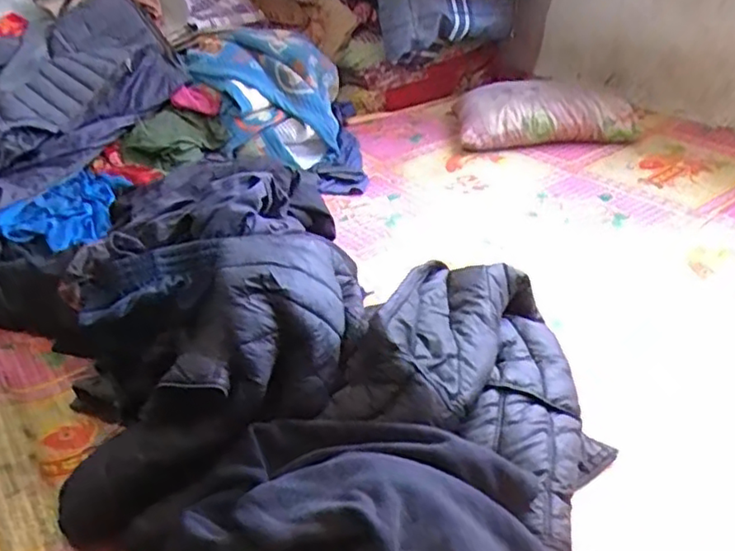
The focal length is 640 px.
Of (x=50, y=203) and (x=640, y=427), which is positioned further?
(x=50, y=203)

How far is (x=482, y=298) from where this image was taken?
2.819 feet

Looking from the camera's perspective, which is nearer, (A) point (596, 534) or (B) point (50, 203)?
(A) point (596, 534)

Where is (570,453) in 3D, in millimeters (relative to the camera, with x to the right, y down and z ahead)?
(234, 205, 740)

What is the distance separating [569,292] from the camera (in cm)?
116.5

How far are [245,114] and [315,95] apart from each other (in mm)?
187

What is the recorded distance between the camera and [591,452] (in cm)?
80.7

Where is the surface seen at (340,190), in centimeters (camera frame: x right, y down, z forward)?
(-6.5, -20.3, 154.2)

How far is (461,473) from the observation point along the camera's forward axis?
64.4 cm

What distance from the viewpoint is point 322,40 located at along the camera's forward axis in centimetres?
215.3

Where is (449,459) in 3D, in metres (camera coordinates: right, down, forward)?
(0.082, 0.185, 0.648)

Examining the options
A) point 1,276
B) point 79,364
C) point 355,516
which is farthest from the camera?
point 1,276

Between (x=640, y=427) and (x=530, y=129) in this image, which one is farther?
(x=530, y=129)

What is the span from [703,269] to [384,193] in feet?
2.287

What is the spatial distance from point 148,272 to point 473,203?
2.850ft

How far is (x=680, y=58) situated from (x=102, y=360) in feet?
5.680

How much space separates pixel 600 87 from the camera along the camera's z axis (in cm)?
213.0

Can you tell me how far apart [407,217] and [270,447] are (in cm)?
83.7

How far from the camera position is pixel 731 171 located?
154.4 centimetres

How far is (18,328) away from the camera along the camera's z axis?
117.4 cm

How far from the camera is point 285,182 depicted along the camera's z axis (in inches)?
43.53

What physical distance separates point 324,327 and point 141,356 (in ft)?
0.840

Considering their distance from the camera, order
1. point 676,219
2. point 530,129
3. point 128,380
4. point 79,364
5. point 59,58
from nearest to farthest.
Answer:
point 128,380 → point 79,364 → point 676,219 → point 530,129 → point 59,58
